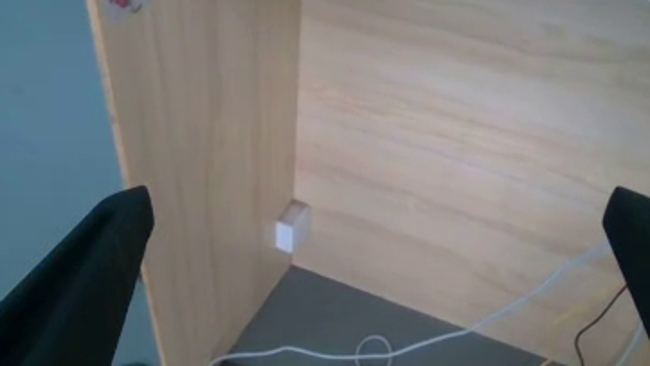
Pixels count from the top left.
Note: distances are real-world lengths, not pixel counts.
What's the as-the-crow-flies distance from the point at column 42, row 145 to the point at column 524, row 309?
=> 139 cm
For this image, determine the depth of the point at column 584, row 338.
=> 114 cm
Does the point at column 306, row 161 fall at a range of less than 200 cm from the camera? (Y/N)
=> Y
